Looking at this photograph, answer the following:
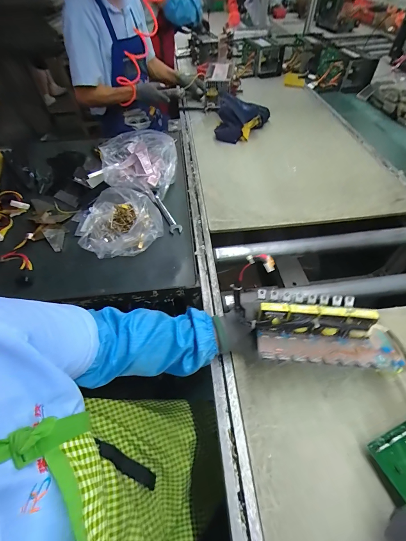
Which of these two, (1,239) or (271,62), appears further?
(271,62)

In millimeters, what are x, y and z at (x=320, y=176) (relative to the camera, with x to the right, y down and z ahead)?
(373, -298, 822)

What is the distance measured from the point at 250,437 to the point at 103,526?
24.3cm

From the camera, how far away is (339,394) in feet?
1.445

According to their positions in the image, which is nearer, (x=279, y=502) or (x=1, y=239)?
(x=279, y=502)

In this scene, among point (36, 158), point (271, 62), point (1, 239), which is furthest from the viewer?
point (271, 62)

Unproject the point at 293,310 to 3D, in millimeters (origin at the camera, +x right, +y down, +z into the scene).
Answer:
(145, 65, 416)

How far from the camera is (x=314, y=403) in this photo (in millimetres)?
434

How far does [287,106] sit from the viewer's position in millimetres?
1144

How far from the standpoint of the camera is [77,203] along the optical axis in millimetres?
766

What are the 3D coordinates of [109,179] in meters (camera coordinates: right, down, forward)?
(-0.270, -0.264, 0.751)

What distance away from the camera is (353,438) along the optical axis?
0.401 m

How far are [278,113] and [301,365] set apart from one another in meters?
1.052

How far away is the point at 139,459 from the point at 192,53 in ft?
6.788

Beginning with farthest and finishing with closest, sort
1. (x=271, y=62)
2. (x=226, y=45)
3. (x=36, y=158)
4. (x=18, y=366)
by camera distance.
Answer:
(x=226, y=45), (x=271, y=62), (x=36, y=158), (x=18, y=366)

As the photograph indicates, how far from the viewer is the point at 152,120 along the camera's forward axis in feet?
4.707

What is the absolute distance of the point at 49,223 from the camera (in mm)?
706

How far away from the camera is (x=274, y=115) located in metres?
1.098

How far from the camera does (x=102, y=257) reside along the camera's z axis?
62.1 cm

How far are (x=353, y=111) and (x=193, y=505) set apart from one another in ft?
5.225

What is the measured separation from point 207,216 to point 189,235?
92 millimetres

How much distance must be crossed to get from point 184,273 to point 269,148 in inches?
24.22

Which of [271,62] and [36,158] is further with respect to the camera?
[271,62]
